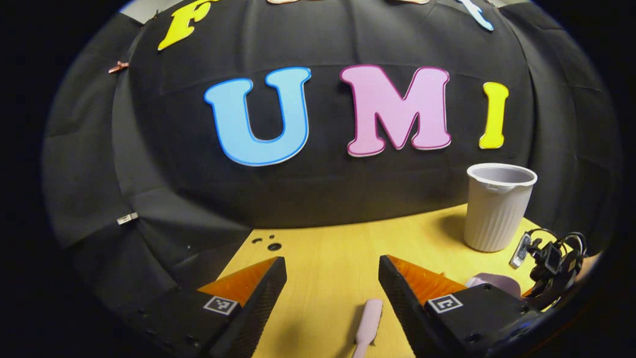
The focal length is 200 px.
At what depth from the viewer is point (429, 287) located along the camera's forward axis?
8.2cm

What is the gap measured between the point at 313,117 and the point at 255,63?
0.775 feet

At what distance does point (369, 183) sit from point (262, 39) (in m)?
0.572

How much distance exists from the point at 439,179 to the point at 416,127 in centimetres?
22.1

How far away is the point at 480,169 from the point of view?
0.418m

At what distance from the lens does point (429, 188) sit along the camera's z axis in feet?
1.877

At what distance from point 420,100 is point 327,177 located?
0.366 metres

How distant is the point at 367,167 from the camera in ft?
1.784

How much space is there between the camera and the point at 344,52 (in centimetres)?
38.9

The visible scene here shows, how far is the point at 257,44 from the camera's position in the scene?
1.275 ft

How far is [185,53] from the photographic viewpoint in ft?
1.248

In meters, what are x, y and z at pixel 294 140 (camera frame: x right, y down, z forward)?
(-0.061, -0.111, 0.493)

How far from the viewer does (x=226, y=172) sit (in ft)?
1.823

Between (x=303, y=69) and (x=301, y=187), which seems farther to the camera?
(x=301, y=187)

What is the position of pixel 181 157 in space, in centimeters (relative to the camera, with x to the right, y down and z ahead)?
(-45.7, -7.5, 52.8)

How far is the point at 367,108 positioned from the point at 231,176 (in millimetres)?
457

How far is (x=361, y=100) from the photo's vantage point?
0.453m

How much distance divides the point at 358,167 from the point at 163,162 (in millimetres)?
678

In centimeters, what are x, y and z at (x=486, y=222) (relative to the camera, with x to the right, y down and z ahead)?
(42.5, 13.3, 34.5)

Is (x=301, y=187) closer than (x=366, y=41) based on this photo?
No

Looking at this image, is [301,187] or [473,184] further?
[301,187]
